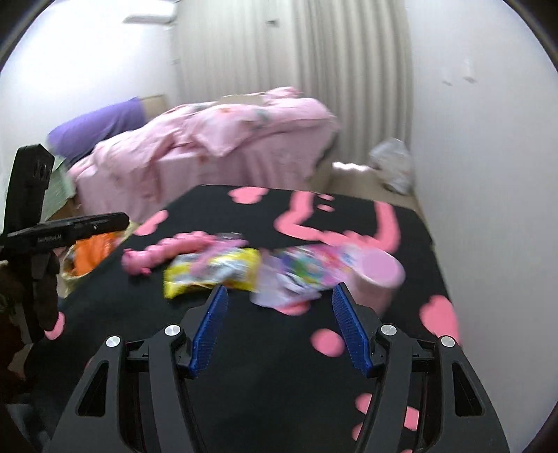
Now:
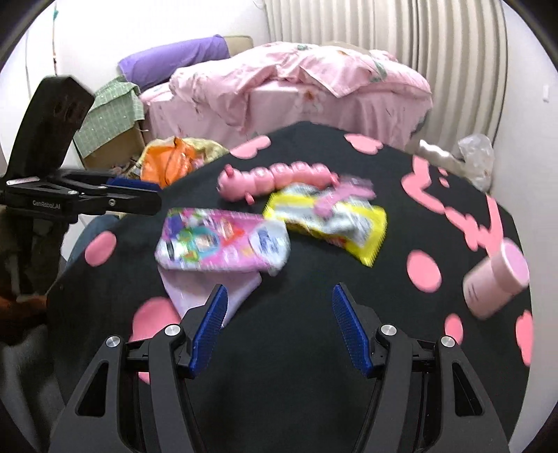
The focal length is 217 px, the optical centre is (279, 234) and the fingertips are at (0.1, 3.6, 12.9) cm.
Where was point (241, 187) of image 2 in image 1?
[139, 264]
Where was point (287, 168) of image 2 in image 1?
[171, 241]
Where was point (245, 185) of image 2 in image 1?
[142, 262]
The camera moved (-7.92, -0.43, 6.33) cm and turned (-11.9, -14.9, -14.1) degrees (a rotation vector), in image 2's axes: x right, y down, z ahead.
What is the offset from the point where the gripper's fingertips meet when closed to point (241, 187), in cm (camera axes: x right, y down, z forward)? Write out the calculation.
Match in image 1: (139, 264)
Lens distortion: too large to triangulate
Depth by eye ≈ 23.0 cm
Right of the camera = (x - centre x) * depth / focal length = (241 - 279) * 23.0 / 217 = -4.0 cm
Down from the camera = (y - centre y) * depth / focal length = (187 - 234) * 23.0 / 217 = -5.0 cm
Offset = (right, down, depth) - fingertips = (-4.0, -5.0, 23.0) - (0.1, 3.6, 12.9) = (-4.1, -8.6, 10.1) cm
Between the fingers? no
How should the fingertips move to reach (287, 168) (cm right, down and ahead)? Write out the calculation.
Match in image 1: (171, 241)
Lens distortion: too large to triangulate
Depth by eye ≈ 24.9 cm
Right of the camera ≈ 0.9 cm
Down from the camera ≈ -7.9 cm
Offset = (right, down, depth) - fingertips = (0.9, -7.9, 24.9) - (0.1, 3.6, 12.9) = (0.8, -11.5, 12.0) cm
Between the fingers? no
